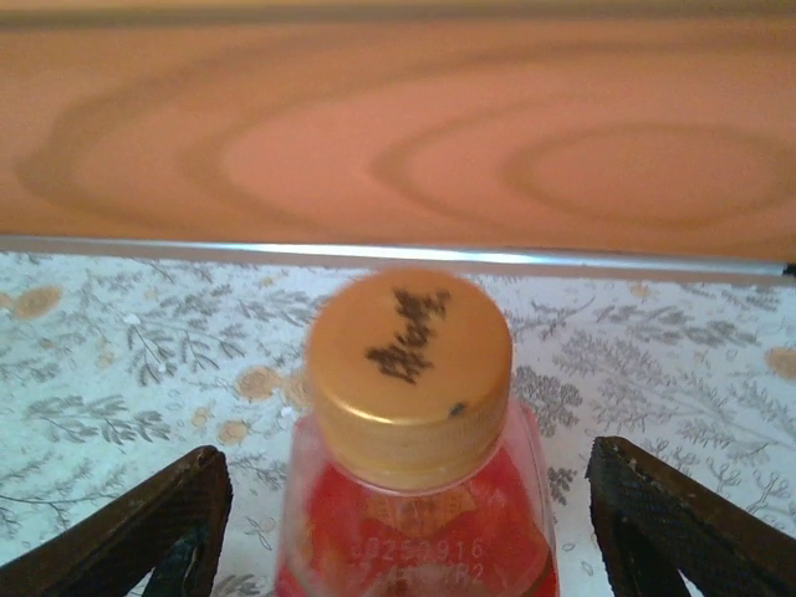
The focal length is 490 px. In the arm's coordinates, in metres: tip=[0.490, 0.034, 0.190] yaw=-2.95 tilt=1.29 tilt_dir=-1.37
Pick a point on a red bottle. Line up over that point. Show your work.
Red bottle: pixel (427, 527)
Spot straight below the gripper: (410, 465)
Error right in the picture ≈ 0.003 m
Error up in the picture ≈ -0.017 m
Picture right, in the arm's axes = (cos(yaw), sin(yaw)) = (cos(-2.95), sin(-2.95)) = (-0.982, -0.190)
Picture up, in the arm's axes = (-sin(yaw), cos(yaw)) = (0.190, -0.982)
Move = error right × picture right + error up × picture up = 0.003 × (-0.982, -0.190) + (-0.017) × (0.190, -0.982) = (-0.006, 0.016) m
Target = tip + move = (0.490, 0.034) + (-0.006, 0.016) = (0.484, 0.050) m
Distance to move = √((-0.006)² + 0.016²) = 0.017 m
Already lined up (within 0.02 m)? 0.017 < 0.02, so yes
